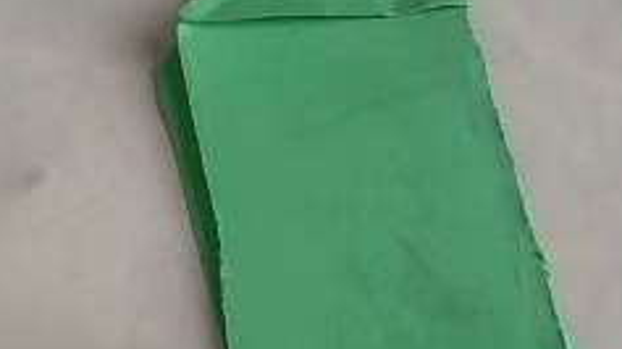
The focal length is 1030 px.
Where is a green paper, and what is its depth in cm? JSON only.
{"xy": [373, 261], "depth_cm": 11.7}
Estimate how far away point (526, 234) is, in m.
0.12
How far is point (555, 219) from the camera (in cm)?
11.9
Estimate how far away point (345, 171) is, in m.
0.12
